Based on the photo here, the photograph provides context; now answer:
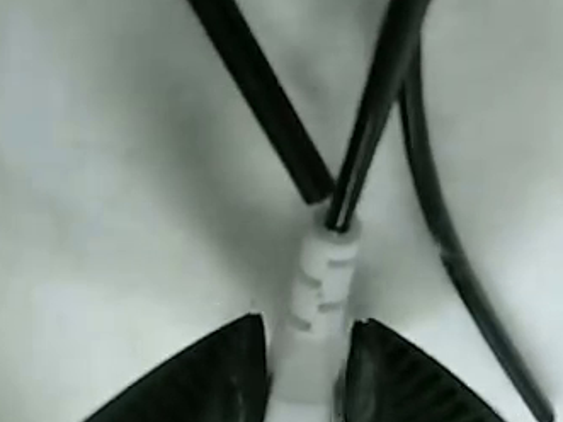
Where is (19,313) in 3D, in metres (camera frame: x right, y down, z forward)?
(-0.049, 0.019, 0.146)

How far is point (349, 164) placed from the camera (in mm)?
106

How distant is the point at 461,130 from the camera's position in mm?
105

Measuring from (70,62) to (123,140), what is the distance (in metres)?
0.014

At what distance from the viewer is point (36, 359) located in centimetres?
15.3

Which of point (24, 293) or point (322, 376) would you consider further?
point (24, 293)

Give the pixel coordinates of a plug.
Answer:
(315,286)

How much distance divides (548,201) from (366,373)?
0.036 m

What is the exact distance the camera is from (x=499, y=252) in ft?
0.376

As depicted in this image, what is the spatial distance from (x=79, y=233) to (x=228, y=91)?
4.0cm

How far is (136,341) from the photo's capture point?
0.470 feet

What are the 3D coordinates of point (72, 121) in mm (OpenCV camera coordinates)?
(-32, -13, 118)

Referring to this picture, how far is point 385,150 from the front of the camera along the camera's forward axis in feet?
0.357

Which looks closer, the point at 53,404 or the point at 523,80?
the point at 523,80

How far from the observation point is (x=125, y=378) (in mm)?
151

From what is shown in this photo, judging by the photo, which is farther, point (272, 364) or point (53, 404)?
point (53, 404)

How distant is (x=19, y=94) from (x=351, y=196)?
0.172ft

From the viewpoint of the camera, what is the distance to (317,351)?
0.119m
